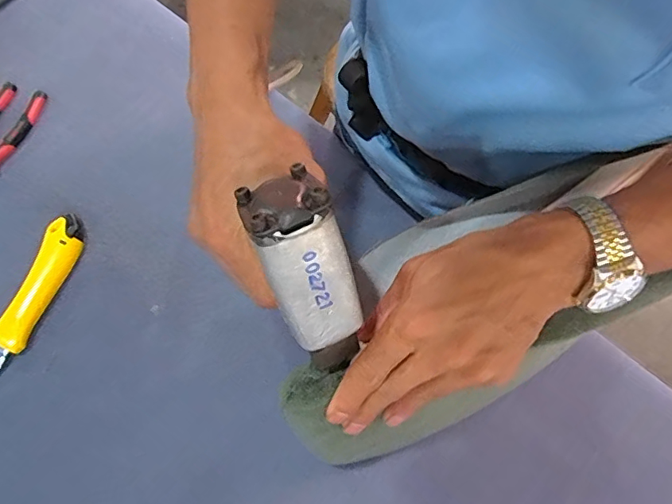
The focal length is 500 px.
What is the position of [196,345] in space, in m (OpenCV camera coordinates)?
(-0.135, 0.089, 0.475)

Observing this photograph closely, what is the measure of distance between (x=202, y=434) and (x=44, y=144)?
34.8cm

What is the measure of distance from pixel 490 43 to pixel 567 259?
5.01 inches

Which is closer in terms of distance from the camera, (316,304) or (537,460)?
(316,304)

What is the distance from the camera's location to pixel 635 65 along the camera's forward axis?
0.239 meters

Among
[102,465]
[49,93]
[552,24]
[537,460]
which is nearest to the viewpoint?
[552,24]

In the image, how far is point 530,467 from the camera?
0.479m

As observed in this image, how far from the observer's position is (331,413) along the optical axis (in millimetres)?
315

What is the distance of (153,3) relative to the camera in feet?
1.973

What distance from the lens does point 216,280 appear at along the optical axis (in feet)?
1.627

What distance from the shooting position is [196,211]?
280 millimetres

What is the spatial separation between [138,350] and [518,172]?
1.206 feet

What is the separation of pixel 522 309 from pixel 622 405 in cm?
30.7

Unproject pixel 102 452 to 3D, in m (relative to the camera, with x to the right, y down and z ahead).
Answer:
(-0.208, 0.177, 0.435)

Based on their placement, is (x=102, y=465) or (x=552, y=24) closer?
(x=552, y=24)

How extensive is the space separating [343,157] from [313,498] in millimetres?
348

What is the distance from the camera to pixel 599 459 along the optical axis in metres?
0.493

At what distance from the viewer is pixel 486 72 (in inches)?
11.83

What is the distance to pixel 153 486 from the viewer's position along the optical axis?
43.6 centimetres

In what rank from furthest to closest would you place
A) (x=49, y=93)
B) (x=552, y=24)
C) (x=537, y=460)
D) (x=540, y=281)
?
(x=49, y=93)
(x=537, y=460)
(x=540, y=281)
(x=552, y=24)

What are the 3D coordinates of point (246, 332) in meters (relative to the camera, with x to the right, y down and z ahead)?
(-0.089, 0.078, 0.482)

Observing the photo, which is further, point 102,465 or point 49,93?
point 49,93

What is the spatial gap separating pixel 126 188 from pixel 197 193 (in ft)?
0.929
